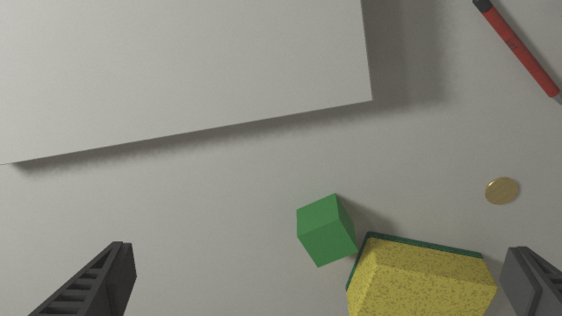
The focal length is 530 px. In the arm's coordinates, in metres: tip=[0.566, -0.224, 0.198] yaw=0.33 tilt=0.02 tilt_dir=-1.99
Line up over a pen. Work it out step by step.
Pen: at (519, 48)
Where the gripper would land: (303, 52)
Offset right in the image ≈ 0.122 m
Offset up in the image ≈ -0.006 m
Image right, in the arm's axes = (cos(yaw), sin(yaw)) = (cos(0.33), sin(0.33)) = (0.946, 0.324)
Image up, in the arm's axes = (-sin(yaw), cos(yaw)) = (-0.324, 0.946)
Move = offset right * image right + offset up * image up = 0.122 * (0.946, 0.324) + (-0.006) * (-0.324, 0.946) = (0.117, 0.034) m
Target = tip + move = (0.566, -0.224) + (0.117, 0.034) = (0.683, -0.190) m
Distance to move = sqrt(0.117^2 + 0.034^2) = 0.122 m
Lined up before moving (within 0.02 m)? 0.122 >= 0.02, so no
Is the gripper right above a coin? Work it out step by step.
Coin: at (500, 190)
Where the gripper would land: (303, 52)
Offset right in the image ≈ 0.135 m
Offset up in the image ≈ -0.105 m
Image right, in the arm's axes = (cos(yaw), sin(yaw)) = (cos(0.33), sin(0.33)) = (0.946, 0.324)
Image up, in the arm's axes = (-sin(yaw), cos(yaw)) = (-0.324, 0.946)
Move = offset right * image right + offset up * image up = 0.135 * (0.946, 0.324) + (-0.105) * (-0.324, 0.946) = (0.162, -0.056) m
Target = tip + move = (0.566, -0.224) + (0.162, -0.056) = (0.728, -0.280) m
Distance to move = sqrt(0.162^2 + (-0.056)^2) = 0.171 m
Lined up (within 0.02 m)? 0.171 >= 0.02, so no
